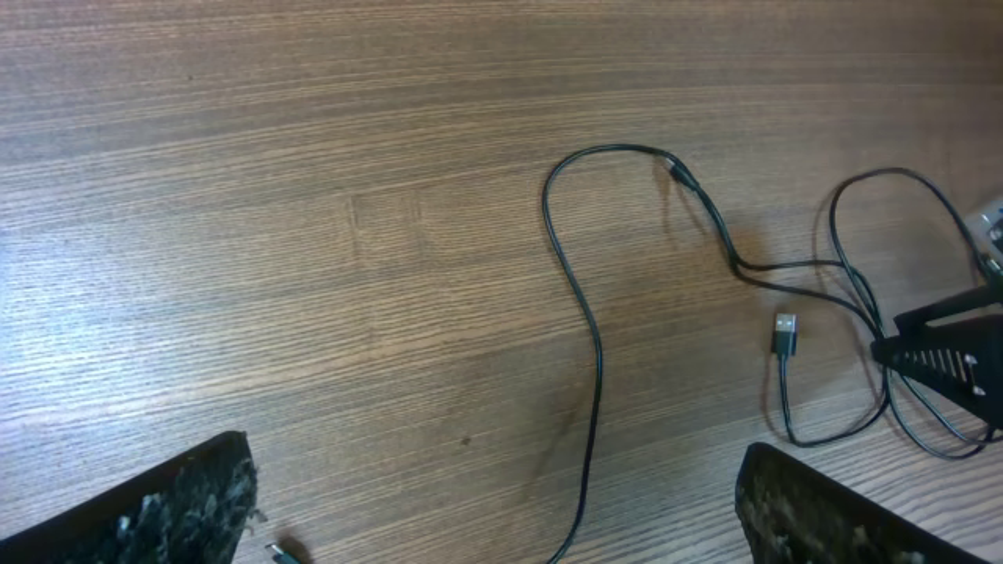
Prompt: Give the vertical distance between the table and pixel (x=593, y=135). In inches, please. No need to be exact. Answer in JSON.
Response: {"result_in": 0}

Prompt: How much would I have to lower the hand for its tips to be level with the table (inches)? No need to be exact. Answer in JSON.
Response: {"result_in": 8}

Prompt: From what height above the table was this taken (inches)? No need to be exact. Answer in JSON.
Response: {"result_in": 12}

